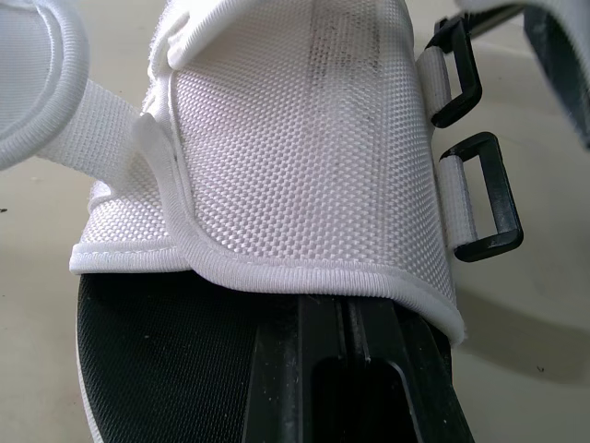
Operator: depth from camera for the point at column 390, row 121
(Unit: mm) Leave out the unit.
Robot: 87
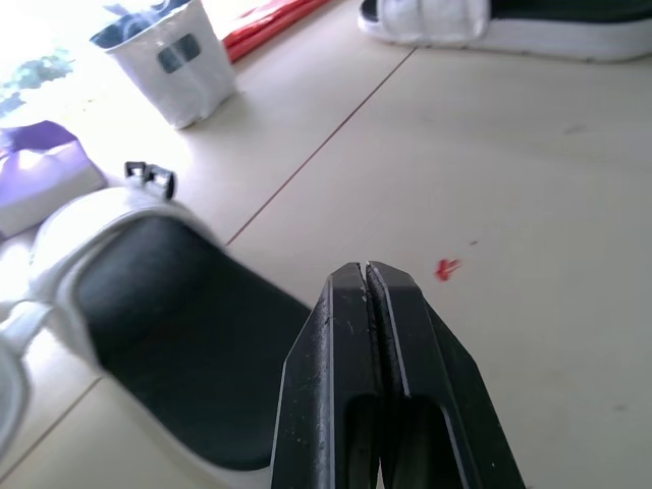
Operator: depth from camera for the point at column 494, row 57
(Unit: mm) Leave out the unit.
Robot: 308
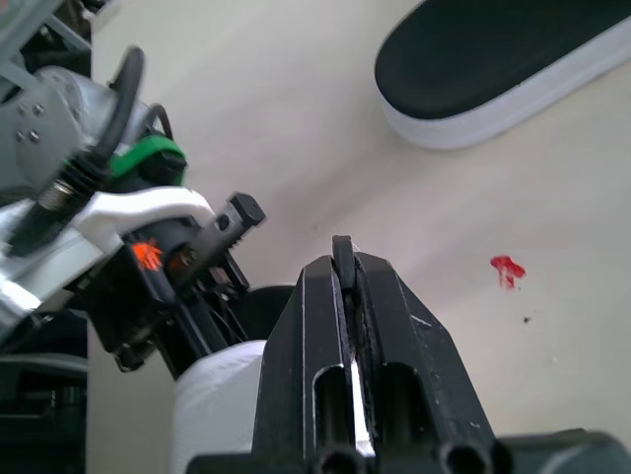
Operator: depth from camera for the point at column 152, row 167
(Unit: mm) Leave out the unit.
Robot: 168
